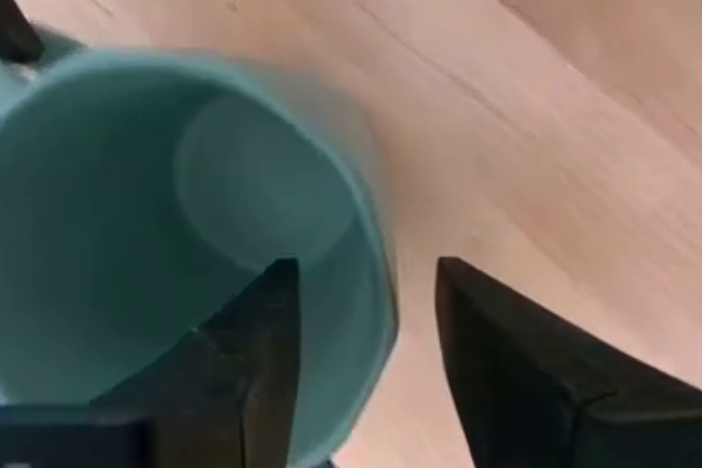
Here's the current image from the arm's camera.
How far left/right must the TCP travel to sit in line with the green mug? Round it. Probably 0.03 meters left.
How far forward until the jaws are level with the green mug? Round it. 0.08 meters ahead.
